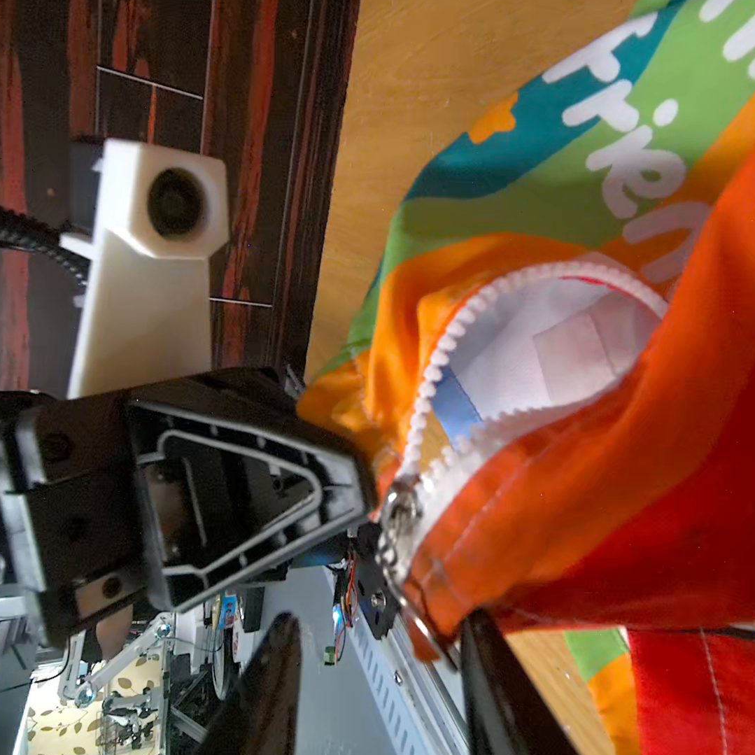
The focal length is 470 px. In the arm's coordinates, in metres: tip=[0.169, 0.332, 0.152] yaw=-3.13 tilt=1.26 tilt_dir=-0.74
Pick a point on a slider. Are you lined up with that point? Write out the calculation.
Slider: at (397, 509)
Spot straight below the gripper: (368, 634)
Error right in the picture ≈ -0.006 m (measured parallel to the ground, though from here the point appears right of the landing spot)
Error up in the picture ≈ 0.022 m
Picture right, in the arm's axes = (cos(yaw), sin(yaw)) = (cos(-3.13), sin(-3.13)) = (-1.000, -0.012)
Picture up, in the arm's axes = (-sin(yaw), cos(yaw)) = (0.012, -1.000)
Move = error right × picture right + error up × picture up = -0.006 × (-1.000, -0.012) + 0.022 × (0.012, -1.000) = (0.006, -0.022) m
New position = tip + move = (0.169, 0.332) + (0.006, -0.022) = (0.175, 0.310) m
Length of the move = √(0.006² + (-0.022)²) = 0.023 m
Lined up (within 0.02 m)? 0.023 ≥ 0.02, so no
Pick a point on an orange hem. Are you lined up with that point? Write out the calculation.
Orange hem: at (343, 418)
Spot straight below the gripper: (368, 634)
Error right in the picture ≈ -0.021 m
Error up in the picture ≈ 0.043 m
Picture right, in the arm's axes = (cos(yaw), sin(yaw)) = (cos(-3.13), sin(-3.13)) = (-1.000, -0.012)
Picture up, in the arm's axes = (-sin(yaw), cos(yaw)) = (0.012, -1.000)
Move = error right × picture right + error up × picture up = -0.021 × (-1.000, -0.012) + 0.043 × (0.012, -1.000) = (0.022, -0.043) m
New position = tip + move = (0.169, 0.332) + (0.022, -0.043) = (0.191, 0.289) m
Length of the move = √(0.022² + (-0.043)²) = 0.048 m
Lined up (within 0.02 m)? 0.048 ≥ 0.02, so no
